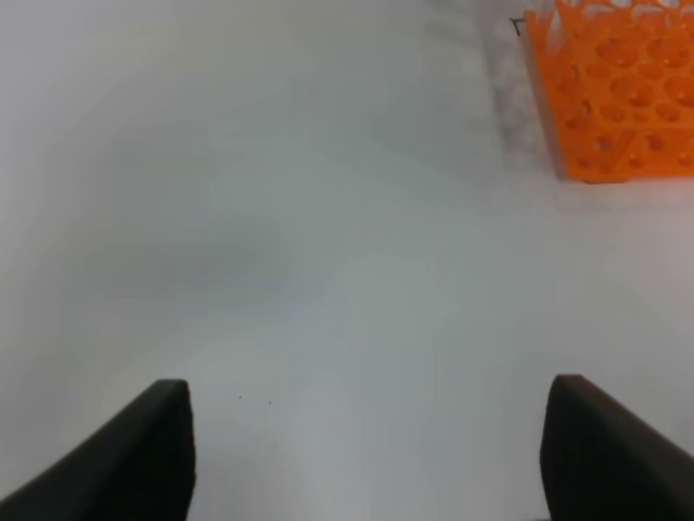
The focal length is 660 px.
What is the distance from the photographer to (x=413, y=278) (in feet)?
1.332

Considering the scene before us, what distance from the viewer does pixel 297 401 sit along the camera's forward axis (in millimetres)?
364

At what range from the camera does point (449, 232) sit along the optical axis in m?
0.424

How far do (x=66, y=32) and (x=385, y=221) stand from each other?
30.3 cm

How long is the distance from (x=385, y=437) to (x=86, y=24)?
399 millimetres

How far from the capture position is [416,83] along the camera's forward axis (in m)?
0.494

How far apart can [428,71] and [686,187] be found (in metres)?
0.198

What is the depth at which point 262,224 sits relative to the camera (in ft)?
1.399

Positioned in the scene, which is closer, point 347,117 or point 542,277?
point 542,277

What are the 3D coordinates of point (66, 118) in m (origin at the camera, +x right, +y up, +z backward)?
(-0.199, 0.098, -0.473)

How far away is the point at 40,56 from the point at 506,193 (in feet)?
1.191

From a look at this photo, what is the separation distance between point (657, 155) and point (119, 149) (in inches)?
14.29

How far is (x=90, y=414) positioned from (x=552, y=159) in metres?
0.333

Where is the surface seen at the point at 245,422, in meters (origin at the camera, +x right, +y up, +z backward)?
(-0.054, -0.090, -0.357)

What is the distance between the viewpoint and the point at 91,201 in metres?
0.435

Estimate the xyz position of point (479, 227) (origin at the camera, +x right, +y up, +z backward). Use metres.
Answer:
(0.086, 0.019, -0.426)

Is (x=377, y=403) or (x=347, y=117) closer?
(x=377, y=403)

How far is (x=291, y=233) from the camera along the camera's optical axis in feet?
1.386

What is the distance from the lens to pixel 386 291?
1.315 ft

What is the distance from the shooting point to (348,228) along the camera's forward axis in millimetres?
425
